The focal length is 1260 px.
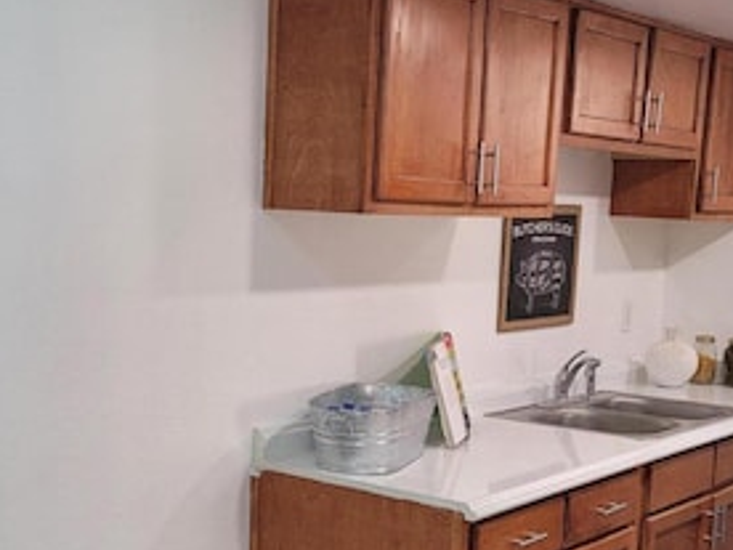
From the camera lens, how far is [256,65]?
117 inches

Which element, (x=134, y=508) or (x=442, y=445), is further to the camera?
(x=442, y=445)

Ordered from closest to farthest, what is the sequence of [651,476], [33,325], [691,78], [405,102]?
[33,325], [405,102], [651,476], [691,78]

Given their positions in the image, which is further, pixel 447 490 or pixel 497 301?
pixel 497 301

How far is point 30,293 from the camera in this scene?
8.00 feet

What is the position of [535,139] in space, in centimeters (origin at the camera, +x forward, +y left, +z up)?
(336, -44, 35)

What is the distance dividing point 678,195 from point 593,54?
978mm

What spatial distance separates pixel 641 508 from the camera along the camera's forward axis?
11.1 ft

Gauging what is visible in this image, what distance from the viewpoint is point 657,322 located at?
4927 millimetres

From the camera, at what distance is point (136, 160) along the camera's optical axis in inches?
105

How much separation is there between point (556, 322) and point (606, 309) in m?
0.40

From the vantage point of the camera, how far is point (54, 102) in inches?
97.5

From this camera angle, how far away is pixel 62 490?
254 cm

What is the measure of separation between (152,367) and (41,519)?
420 millimetres

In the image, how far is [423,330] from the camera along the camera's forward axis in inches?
142

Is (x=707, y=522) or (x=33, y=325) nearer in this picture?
(x=33, y=325)

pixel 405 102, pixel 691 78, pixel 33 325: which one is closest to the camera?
pixel 33 325

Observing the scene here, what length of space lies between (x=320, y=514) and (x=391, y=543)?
211mm

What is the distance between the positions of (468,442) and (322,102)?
40.5 inches

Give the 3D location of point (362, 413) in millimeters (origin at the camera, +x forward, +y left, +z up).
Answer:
(2911, 10, -322)

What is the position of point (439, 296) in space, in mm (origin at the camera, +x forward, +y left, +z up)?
(3656, -209, -65)

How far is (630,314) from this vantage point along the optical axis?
4.74 metres

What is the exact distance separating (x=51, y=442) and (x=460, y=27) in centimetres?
137
